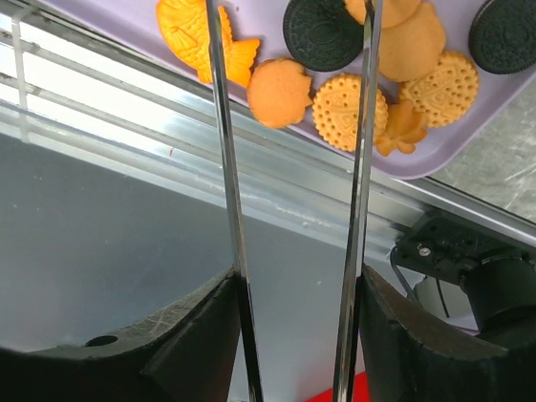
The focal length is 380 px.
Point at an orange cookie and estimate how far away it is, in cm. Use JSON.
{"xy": [279, 88], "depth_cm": 22.0}
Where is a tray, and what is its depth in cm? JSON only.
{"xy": [126, 21], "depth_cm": 21.0}
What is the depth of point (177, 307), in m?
0.099
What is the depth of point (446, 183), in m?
0.295
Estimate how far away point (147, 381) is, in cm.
6.3
